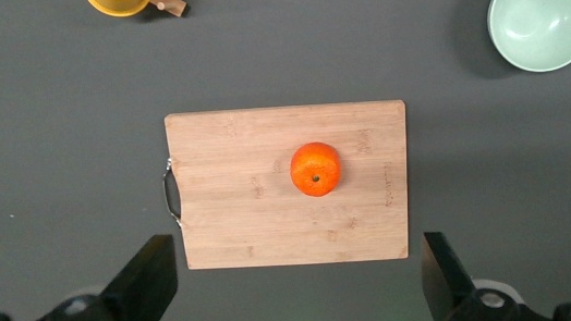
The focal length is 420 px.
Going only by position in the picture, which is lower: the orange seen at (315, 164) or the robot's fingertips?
the robot's fingertips
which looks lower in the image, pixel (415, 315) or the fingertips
pixel (415, 315)
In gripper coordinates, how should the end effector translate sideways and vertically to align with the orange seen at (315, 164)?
left by 0.5 cm, down by 5.0 cm
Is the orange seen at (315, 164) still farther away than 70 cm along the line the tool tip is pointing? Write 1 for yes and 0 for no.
0
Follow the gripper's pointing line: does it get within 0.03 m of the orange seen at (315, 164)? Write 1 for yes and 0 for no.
0
